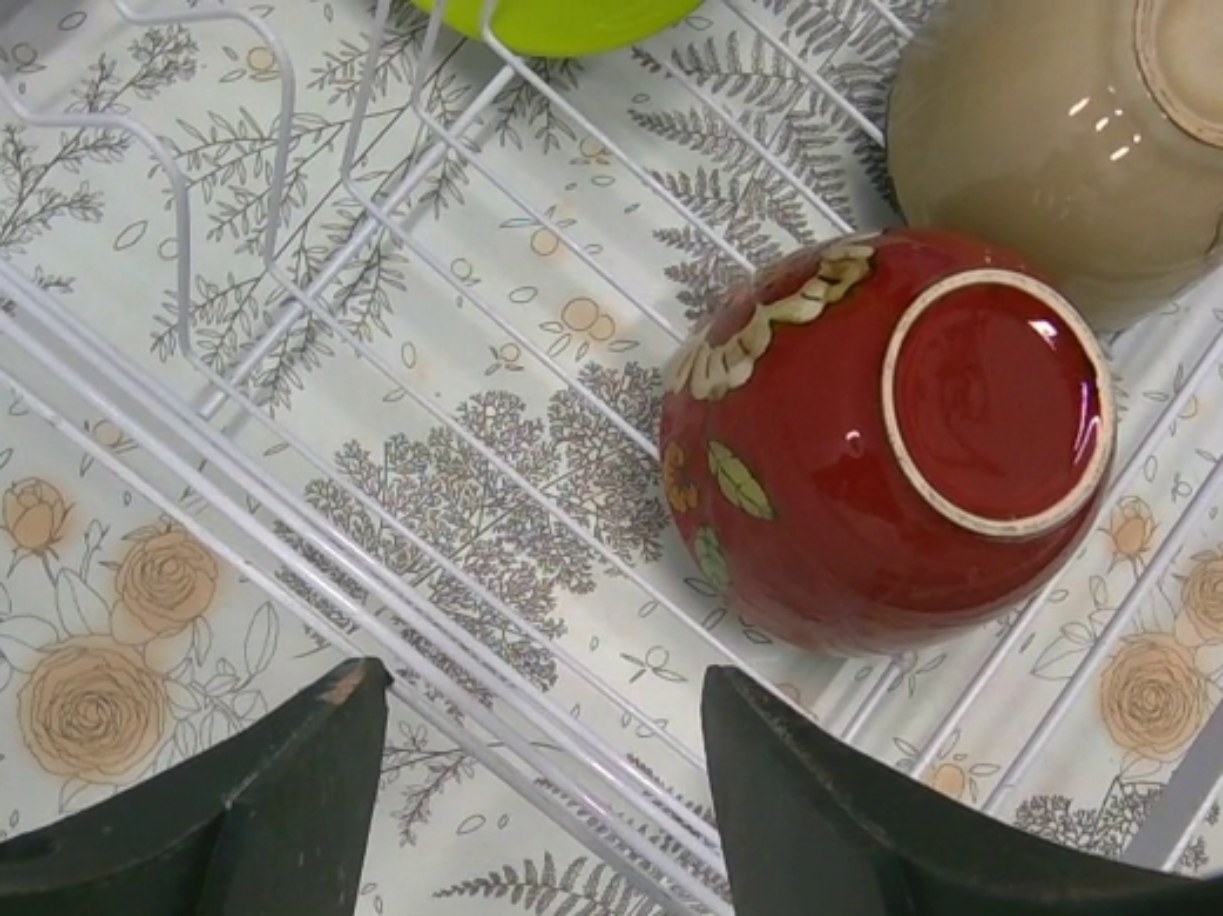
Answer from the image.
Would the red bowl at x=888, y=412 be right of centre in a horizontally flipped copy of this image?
No
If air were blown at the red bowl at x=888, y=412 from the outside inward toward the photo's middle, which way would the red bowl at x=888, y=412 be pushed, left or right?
Left
